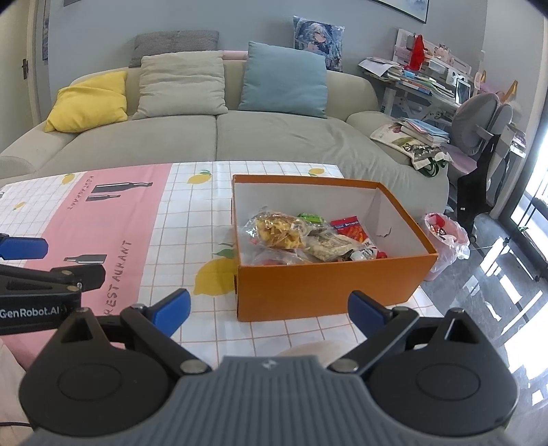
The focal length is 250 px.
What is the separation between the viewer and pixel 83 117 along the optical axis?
86.8 cm

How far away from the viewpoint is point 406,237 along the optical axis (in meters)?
0.41

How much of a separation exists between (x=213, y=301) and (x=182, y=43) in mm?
1405

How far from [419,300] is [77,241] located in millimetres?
679

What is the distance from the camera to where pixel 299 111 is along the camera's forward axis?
46.45 inches

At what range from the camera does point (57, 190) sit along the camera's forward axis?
1.812 feet

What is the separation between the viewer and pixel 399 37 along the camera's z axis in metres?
1.22

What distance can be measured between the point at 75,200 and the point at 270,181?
506 mm

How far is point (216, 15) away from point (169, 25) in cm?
28.3

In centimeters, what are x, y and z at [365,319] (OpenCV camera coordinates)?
(4.4, 4.0, 10.8)

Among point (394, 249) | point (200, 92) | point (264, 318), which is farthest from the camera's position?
point (200, 92)

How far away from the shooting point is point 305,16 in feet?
3.76

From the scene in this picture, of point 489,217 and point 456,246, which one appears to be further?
point 489,217

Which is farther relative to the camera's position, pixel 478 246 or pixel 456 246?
pixel 478 246

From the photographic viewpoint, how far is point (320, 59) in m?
1.17

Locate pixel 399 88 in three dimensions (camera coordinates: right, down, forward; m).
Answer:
(0.840, -0.930, 1.326)

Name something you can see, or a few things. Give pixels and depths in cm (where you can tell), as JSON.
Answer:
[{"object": "printed lemon", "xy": [215, 276], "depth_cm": 40.7}, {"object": "beige sofa", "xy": [274, 137], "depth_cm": 89.5}, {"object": "green packet", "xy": [310, 218]}, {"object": "red packet", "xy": [350, 227], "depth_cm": 51.3}, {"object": "plastic liner", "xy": [445, 236], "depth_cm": 90.3}, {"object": "paler clear bag", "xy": [328, 245]}]

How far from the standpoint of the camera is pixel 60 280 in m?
0.10
